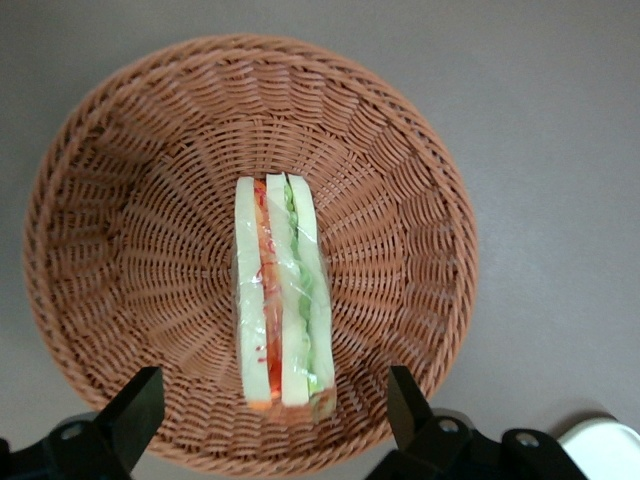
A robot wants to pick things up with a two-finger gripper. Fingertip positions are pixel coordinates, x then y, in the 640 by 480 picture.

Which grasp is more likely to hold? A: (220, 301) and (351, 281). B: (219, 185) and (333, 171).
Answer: A

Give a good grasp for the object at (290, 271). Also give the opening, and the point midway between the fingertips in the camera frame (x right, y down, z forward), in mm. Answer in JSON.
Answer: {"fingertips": [[226, 307], [346, 288]], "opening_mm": 70, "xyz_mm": [-21, 30, 221]}

